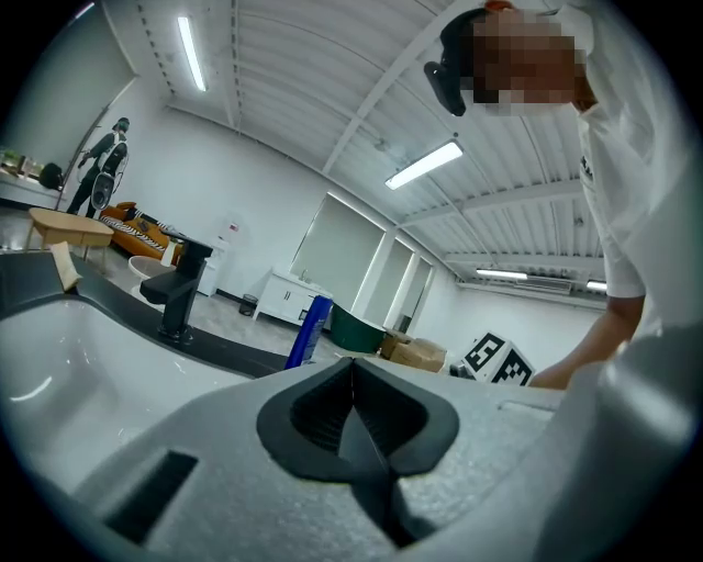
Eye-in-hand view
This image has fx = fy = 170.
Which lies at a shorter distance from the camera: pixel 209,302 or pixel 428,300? Pixel 209,302
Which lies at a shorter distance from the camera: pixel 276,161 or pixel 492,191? Pixel 492,191
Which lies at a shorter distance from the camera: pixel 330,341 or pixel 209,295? Pixel 209,295
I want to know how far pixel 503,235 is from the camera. 7.8 ft
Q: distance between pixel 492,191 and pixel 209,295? 14.5 ft
